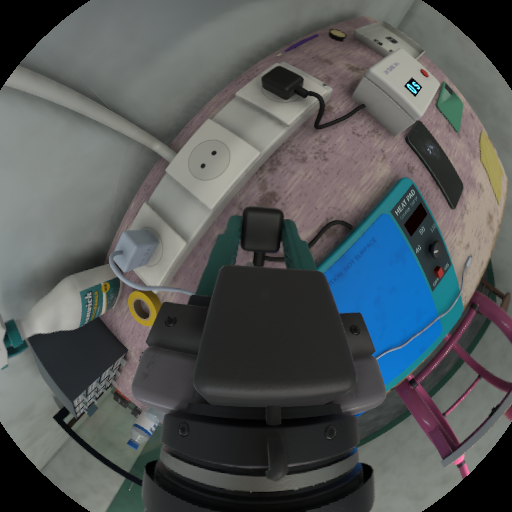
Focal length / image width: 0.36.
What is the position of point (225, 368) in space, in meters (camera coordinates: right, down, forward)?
(-0.005, 0.019, 0.027)

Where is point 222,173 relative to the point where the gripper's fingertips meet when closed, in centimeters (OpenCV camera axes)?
(-4.1, -6.0, 1.5)

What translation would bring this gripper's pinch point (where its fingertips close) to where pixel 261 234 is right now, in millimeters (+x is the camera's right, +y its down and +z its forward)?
(-1, 10, -12)

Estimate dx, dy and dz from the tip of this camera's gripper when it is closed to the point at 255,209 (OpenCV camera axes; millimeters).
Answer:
(-6, -10, -17)

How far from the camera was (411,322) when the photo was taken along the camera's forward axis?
0.204 meters

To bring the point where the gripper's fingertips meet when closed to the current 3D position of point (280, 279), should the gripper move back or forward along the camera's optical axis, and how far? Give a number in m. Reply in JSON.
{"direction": "back", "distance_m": 0.119}

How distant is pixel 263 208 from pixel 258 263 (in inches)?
1.96

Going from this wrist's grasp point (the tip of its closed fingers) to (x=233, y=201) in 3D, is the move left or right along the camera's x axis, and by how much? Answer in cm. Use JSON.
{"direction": "left", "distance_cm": 3.4}

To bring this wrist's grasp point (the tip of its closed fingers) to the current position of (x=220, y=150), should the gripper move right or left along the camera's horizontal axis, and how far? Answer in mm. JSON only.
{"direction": "left", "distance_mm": 44}

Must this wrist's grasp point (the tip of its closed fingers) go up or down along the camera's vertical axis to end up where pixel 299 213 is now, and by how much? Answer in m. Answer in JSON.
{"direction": "up", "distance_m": 0.025}

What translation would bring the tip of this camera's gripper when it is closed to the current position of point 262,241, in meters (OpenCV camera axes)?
(0.000, 0.016, -0.010)

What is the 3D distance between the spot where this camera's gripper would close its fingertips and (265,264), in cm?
7.9

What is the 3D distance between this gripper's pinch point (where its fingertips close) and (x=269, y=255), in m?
0.072

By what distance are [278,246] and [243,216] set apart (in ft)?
0.130

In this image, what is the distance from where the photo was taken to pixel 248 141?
181mm

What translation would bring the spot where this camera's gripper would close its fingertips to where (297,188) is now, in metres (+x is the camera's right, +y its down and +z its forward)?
(0.046, -0.056, 0.048)

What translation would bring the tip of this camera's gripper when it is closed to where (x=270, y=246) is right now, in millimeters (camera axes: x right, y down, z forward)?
(7, 20, -9)

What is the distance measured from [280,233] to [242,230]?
3.3 centimetres

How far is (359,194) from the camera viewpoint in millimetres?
206

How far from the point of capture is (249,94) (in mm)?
161
